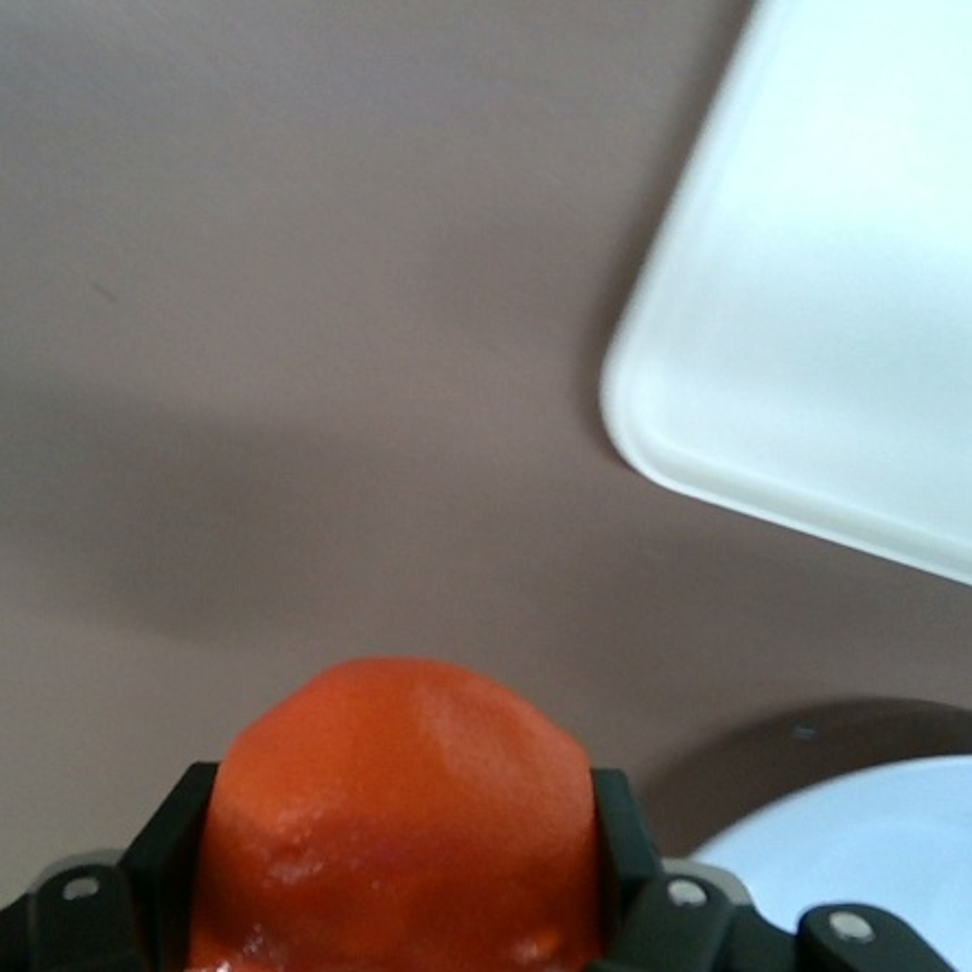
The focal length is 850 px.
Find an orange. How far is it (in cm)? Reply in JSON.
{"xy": [397, 822], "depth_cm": 11.8}
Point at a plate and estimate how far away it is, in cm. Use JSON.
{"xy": [946, 876], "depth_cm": 32.9}
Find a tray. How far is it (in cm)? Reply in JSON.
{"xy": [913, 309], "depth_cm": 24.4}
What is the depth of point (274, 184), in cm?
23.4
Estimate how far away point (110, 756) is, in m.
0.32
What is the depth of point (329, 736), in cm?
12.9
